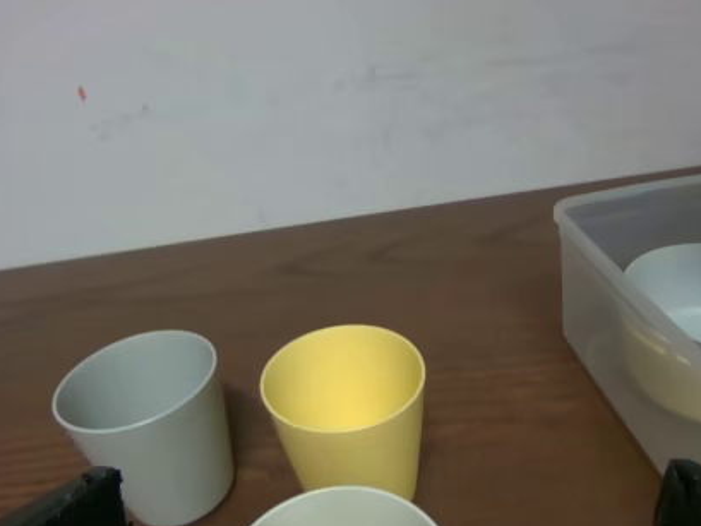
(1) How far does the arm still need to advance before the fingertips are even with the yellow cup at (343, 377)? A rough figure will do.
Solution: The yellow cup at (343, 377) is 0.18 m ahead.
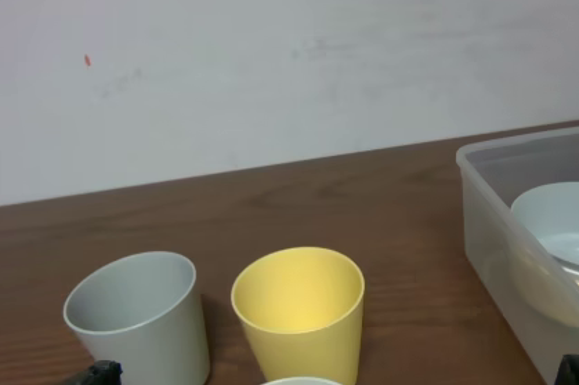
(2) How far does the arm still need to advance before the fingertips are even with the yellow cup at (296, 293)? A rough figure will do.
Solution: The yellow cup at (296, 293) is 0.18 m ahead.
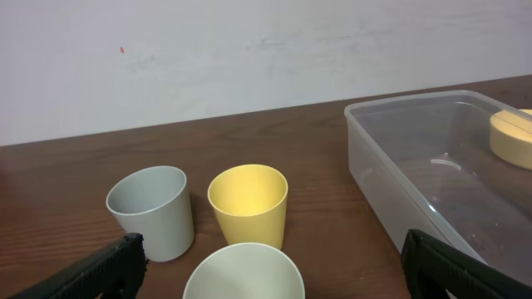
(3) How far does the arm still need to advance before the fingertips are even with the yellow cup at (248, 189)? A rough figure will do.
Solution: The yellow cup at (248, 189) is 0.18 m ahead.
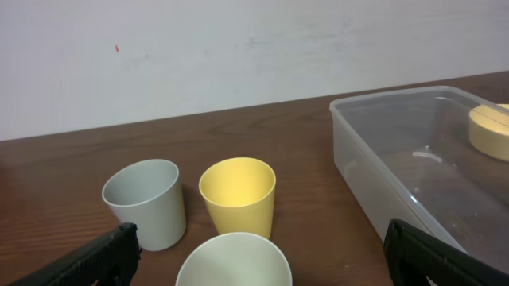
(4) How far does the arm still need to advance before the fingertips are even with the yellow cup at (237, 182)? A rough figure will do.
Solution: The yellow cup at (237, 182) is 0.18 m ahead.
